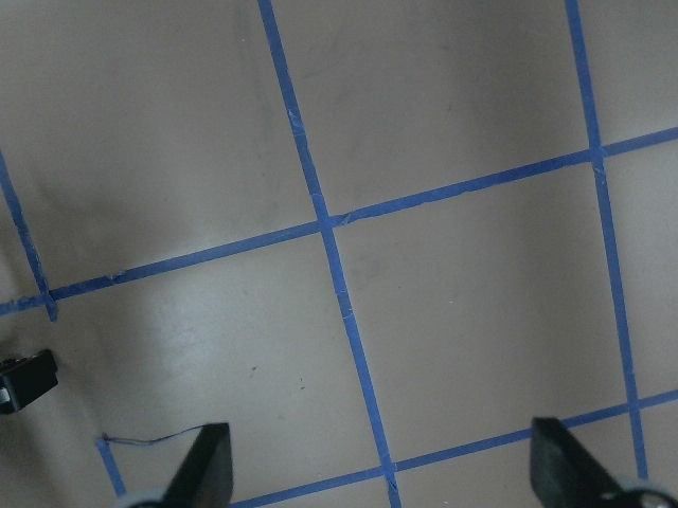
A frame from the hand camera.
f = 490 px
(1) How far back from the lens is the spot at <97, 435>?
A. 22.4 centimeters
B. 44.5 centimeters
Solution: B. 44.5 centimeters
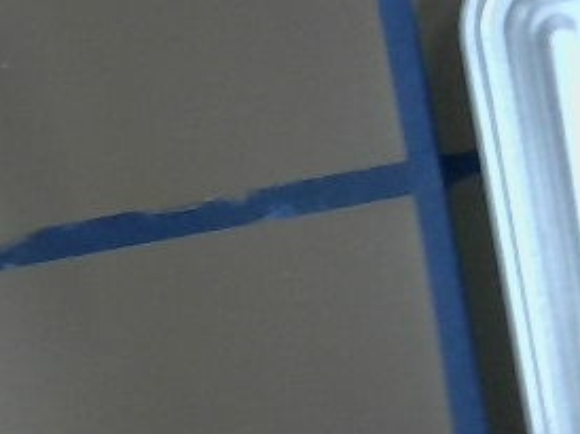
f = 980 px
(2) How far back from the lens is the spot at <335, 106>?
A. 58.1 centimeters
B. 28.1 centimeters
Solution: B. 28.1 centimeters
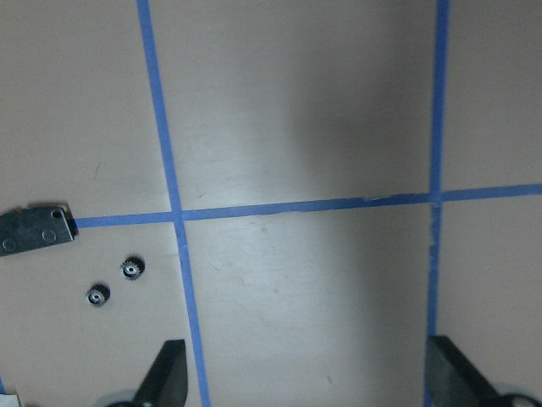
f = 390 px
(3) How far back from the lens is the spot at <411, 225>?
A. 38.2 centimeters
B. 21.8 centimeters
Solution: A. 38.2 centimeters
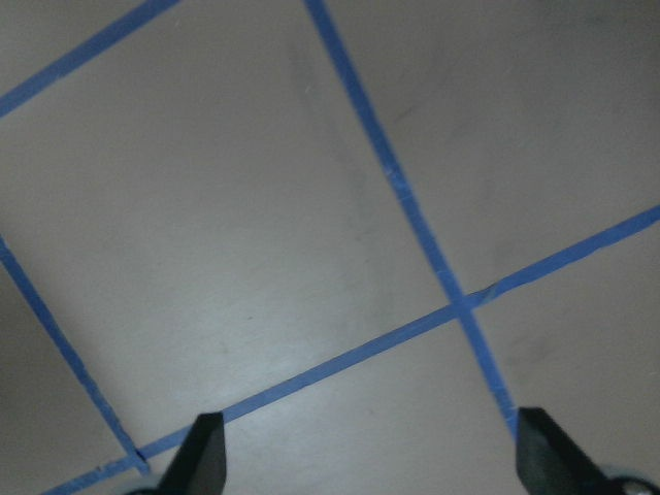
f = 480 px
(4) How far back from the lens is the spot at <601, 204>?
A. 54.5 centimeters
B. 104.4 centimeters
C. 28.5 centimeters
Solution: C. 28.5 centimeters
